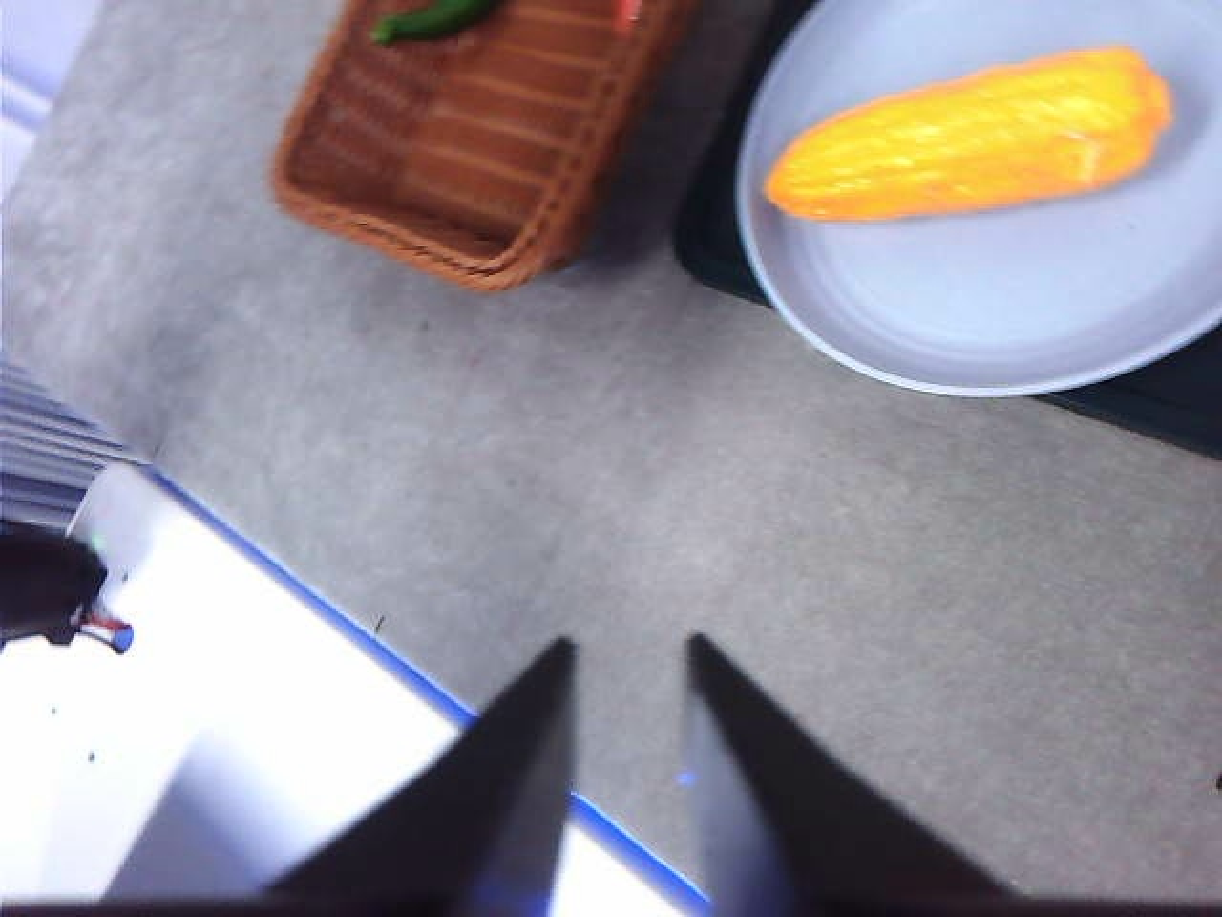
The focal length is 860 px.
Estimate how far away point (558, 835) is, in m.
0.11
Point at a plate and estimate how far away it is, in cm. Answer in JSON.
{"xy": [1072, 291], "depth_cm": 30.7}
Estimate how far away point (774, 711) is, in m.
0.10
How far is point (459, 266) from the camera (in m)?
0.38
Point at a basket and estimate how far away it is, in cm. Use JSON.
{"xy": [455, 153], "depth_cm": 46.6}
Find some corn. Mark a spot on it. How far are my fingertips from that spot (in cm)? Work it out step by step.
Where the fingertips would meet: at (633, 662), depth ≈ 12.3 cm
Corn: at (1058, 125), depth ≈ 27.6 cm
Ahead = object depth - fingertip depth = 27.6 - 12.3 = 15.3 cm
Right of the fingertips ≈ 13.7 cm
Down from the fingertips ≈ -13.5 cm
Distance = √(ahead² + right² + down²) = √(15.3² + 13.7² + (-13.5)²) = 24.6 cm
